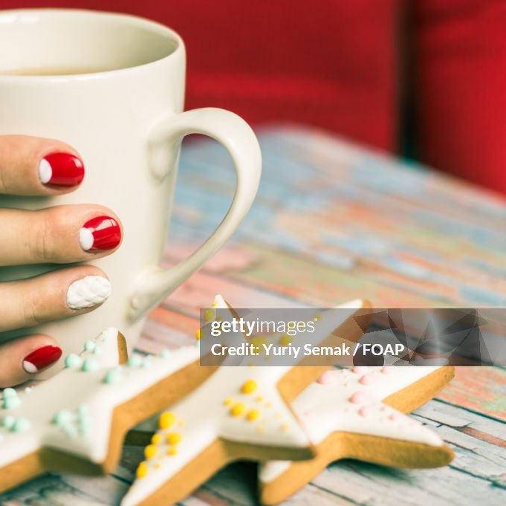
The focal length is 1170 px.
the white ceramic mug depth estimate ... 335 millimeters
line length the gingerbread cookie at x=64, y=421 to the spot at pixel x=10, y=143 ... 82 millimeters
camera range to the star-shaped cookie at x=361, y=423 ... 315 millimeters
